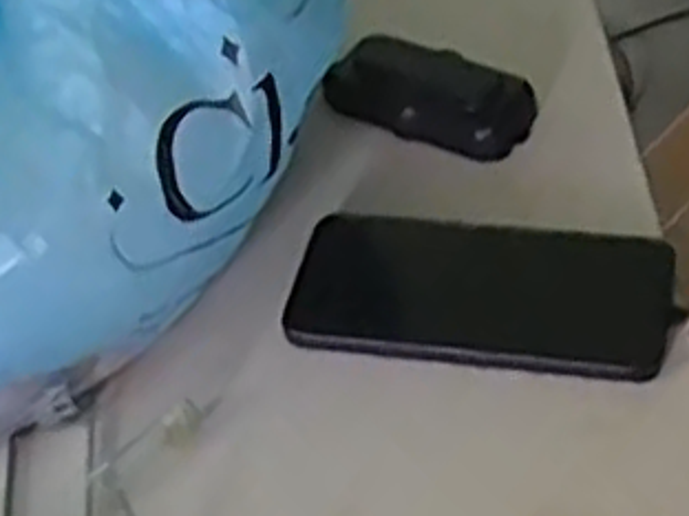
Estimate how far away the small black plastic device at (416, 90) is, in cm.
63.6
